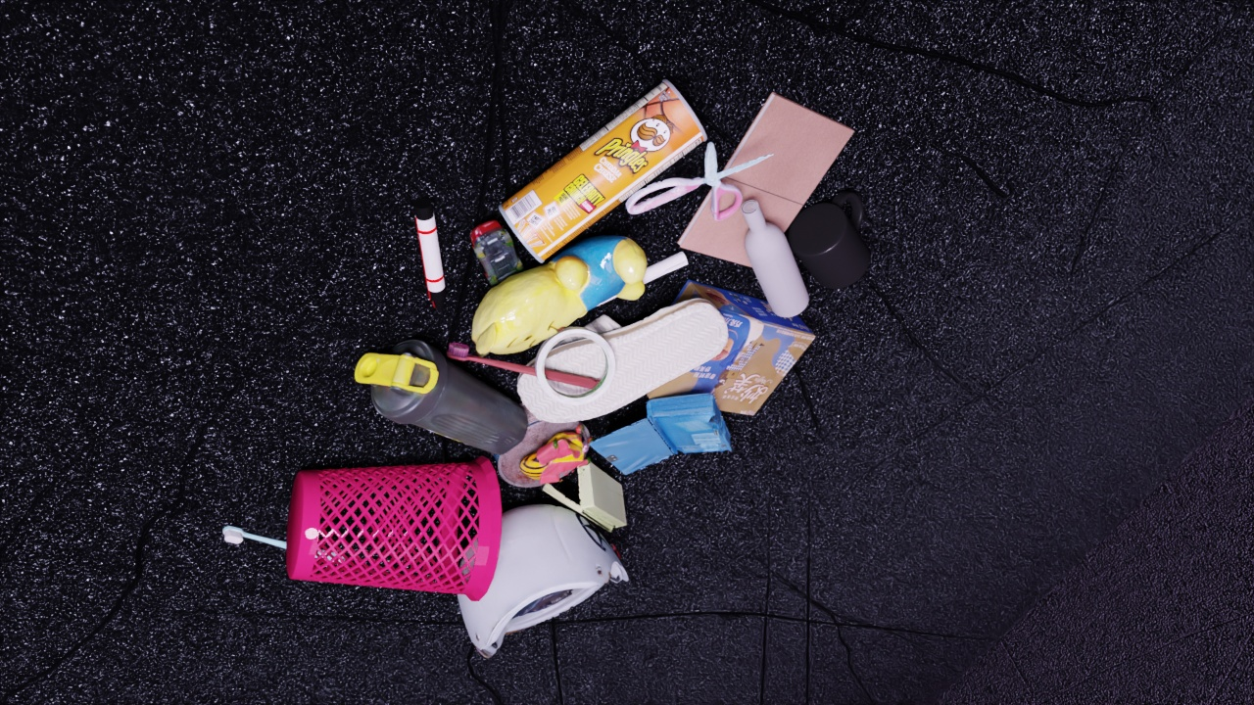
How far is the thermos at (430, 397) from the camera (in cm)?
105.6
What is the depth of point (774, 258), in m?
1.101
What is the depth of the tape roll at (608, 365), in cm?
106.9
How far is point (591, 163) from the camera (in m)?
0.897
